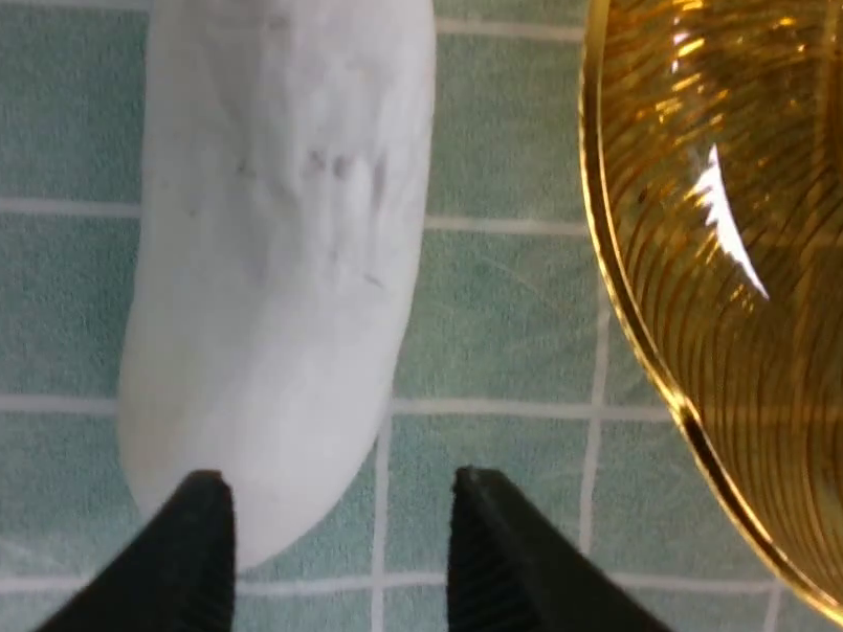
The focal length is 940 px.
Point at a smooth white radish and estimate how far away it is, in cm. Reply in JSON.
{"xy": [282, 230], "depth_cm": 14.9}
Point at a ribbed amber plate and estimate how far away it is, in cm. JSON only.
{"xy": [649, 262], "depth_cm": 20.0}
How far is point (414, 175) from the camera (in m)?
0.156
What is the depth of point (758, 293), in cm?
21.3
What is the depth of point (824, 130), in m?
0.212
